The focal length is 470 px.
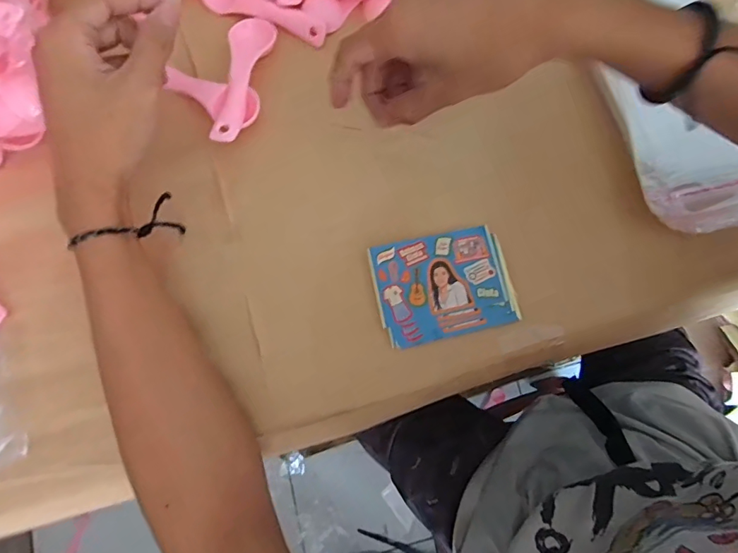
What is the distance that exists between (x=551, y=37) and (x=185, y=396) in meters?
0.297

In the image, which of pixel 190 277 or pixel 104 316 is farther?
pixel 190 277

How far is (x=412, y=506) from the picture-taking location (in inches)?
22.58

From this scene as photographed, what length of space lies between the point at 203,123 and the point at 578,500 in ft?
1.504

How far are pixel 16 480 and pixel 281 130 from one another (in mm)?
304

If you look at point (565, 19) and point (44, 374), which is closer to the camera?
point (565, 19)

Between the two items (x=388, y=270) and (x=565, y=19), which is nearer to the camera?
(x=565, y=19)

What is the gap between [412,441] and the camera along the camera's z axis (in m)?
0.565

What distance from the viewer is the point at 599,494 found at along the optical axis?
41.7 centimetres

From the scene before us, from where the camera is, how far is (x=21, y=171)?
0.399 m

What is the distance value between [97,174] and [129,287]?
71mm

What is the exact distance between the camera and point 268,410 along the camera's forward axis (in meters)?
0.339

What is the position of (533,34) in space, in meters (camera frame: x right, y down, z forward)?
(0.087, -0.128, 0.243)

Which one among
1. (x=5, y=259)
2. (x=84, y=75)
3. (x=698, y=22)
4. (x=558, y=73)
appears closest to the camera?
(x=698, y=22)

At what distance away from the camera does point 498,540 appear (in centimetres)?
48.0

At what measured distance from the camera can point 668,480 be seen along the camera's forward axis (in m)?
0.416

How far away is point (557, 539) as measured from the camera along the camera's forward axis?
0.389 metres

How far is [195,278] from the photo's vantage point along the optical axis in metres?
0.360

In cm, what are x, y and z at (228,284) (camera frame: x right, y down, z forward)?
(-10.2, 0.6, 36.0)

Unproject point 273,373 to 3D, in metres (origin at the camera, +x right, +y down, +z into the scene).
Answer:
(-0.067, 0.069, 0.345)

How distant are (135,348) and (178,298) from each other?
63 mm

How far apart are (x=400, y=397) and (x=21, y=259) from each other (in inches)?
11.74

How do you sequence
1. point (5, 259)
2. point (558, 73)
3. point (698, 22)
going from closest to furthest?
1. point (698, 22)
2. point (558, 73)
3. point (5, 259)
